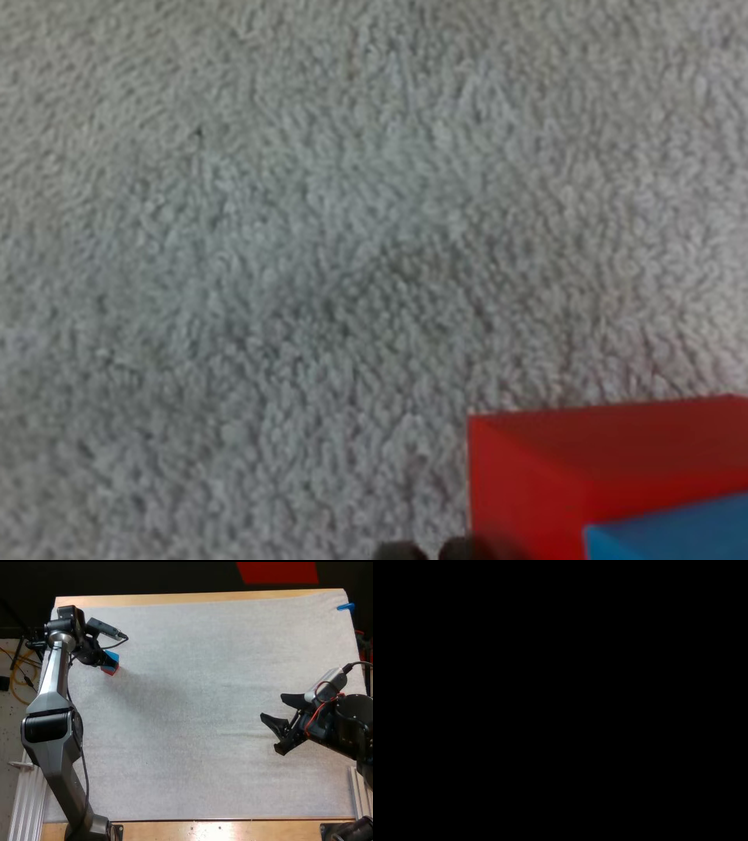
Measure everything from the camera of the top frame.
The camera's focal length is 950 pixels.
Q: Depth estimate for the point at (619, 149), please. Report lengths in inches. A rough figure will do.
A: 5 in
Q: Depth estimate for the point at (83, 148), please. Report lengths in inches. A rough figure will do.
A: 6 in
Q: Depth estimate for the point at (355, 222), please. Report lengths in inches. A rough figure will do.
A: 5 in
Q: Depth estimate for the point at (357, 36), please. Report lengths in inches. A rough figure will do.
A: 5 in
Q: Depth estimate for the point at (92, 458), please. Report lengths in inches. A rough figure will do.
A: 6 in
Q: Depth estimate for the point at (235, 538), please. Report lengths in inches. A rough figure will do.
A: 6 in
